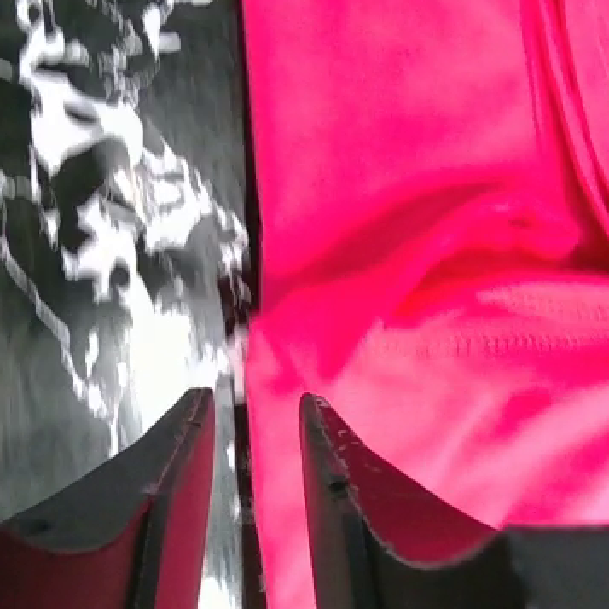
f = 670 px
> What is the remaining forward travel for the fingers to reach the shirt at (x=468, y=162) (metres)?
The approach-axis offset between the TCP and the shirt at (x=468, y=162) is 0.078 metres.
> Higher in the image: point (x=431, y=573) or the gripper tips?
In the image, the gripper tips appear higher than point (x=431, y=573).
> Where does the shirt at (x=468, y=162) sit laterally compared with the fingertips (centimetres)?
The lateral move that lines the hand up with the shirt at (x=468, y=162) is 6.0 centimetres to the right.
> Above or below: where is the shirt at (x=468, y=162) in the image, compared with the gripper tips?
In the image, the shirt at (x=468, y=162) is above the gripper tips.
